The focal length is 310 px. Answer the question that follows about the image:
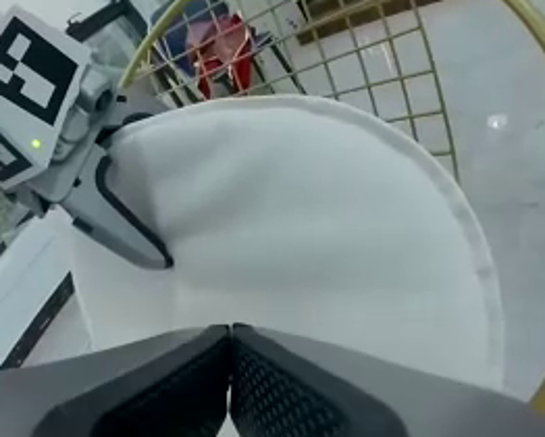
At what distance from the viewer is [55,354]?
1.290 meters

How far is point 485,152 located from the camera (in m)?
0.869

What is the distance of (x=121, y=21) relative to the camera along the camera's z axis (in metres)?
1.898

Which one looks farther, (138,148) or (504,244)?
(504,244)

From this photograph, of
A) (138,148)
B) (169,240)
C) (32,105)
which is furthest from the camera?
(169,240)

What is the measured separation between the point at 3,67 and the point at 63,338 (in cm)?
166.7

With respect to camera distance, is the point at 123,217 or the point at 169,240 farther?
the point at 169,240

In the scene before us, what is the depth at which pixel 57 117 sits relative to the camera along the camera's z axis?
14.5 centimetres

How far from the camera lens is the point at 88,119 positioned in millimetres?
176

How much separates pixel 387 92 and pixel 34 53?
145.0cm

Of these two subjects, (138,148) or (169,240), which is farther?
(169,240)

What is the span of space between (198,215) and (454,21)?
6.207 ft

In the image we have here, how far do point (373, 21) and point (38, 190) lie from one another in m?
2.369

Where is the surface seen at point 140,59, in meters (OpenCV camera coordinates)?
(-0.181, -0.219, 0.374)

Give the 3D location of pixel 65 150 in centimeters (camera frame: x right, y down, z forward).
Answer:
(-12.8, -3.9, 16.6)

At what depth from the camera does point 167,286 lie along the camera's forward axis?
24.3 centimetres

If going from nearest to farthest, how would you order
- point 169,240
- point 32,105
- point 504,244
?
point 32,105 < point 169,240 < point 504,244

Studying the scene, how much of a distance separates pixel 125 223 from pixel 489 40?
5.469 ft

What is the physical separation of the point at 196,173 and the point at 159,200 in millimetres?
40

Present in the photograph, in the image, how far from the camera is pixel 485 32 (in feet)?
3.974

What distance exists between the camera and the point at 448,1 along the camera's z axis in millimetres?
1567

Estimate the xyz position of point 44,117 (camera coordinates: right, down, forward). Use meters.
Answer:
(-0.123, -0.052, 0.138)

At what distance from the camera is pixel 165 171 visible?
0.664 ft
